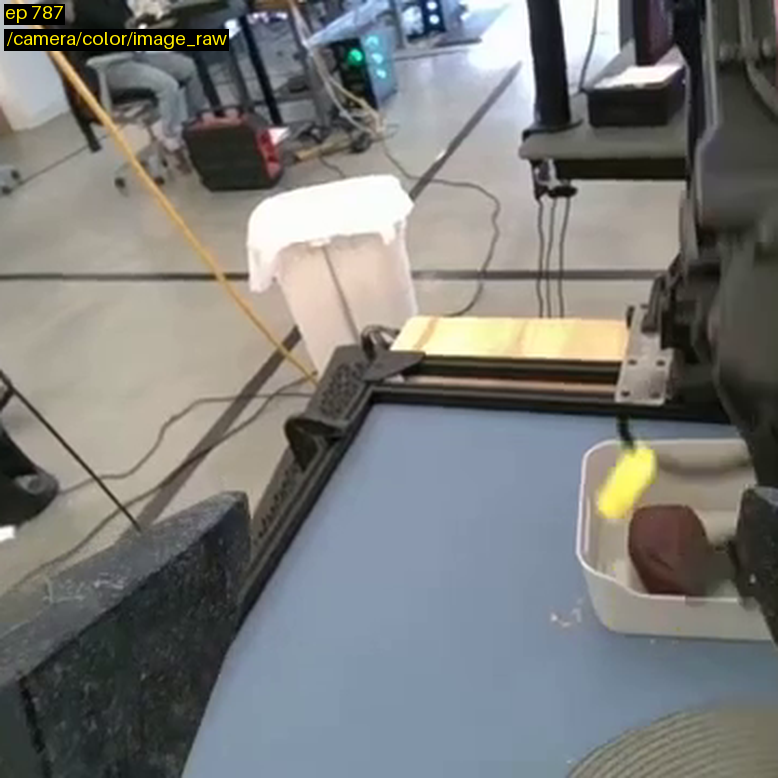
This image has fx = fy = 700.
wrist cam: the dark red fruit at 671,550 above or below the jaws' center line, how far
230 millimetres down
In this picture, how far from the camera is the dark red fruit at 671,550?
520 millimetres
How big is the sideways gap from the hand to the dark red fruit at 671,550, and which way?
154 millimetres to the right
